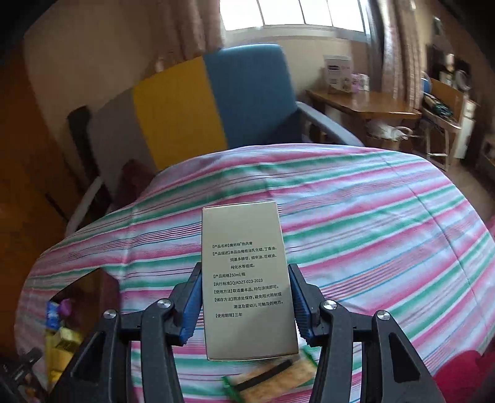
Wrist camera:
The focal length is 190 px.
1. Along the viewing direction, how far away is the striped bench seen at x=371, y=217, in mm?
It's roughly 305 millimeters from the lens.
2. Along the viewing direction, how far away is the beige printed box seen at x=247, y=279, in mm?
It's roughly 99 millimeters from the lens.
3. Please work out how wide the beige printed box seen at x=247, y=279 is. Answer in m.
Approximately 0.048 meters.
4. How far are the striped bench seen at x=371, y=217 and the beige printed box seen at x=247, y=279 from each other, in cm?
Around 31.7 centimeters.
